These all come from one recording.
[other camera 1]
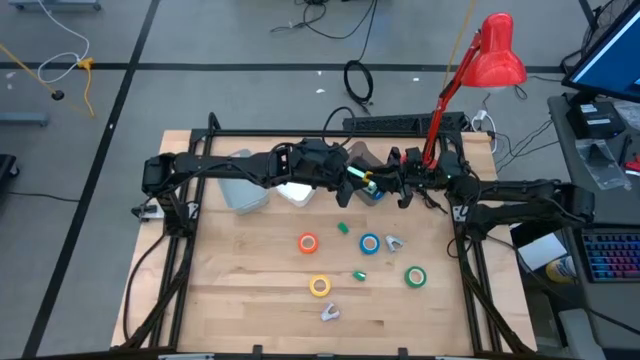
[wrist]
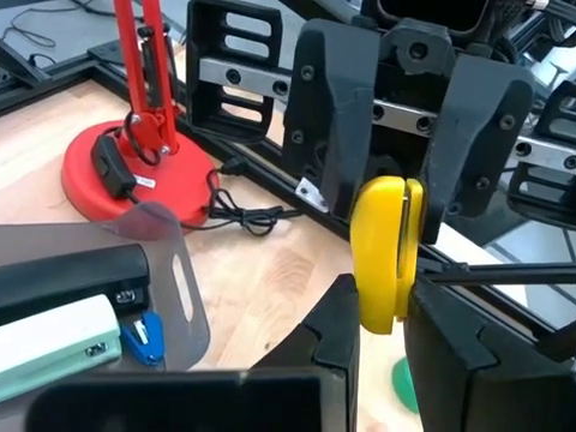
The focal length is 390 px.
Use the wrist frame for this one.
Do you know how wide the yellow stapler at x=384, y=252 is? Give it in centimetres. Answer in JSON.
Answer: {"estimate_cm": 1.7}
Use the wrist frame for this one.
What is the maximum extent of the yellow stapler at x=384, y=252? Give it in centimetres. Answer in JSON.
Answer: {"estimate_cm": 4.1}
